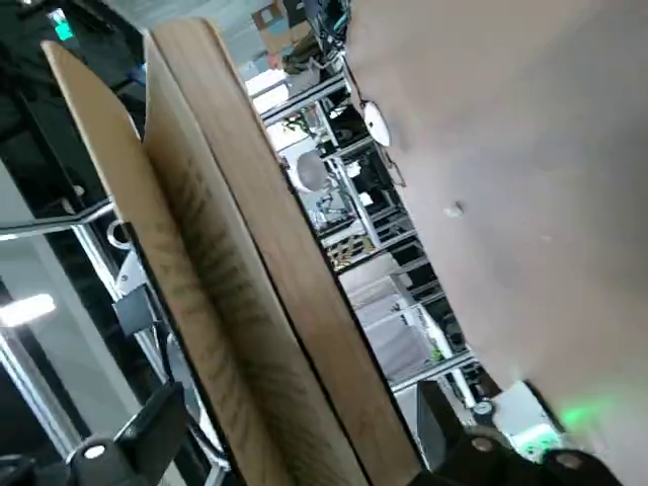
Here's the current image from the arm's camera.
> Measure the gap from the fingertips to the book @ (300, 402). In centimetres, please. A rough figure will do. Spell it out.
four centimetres
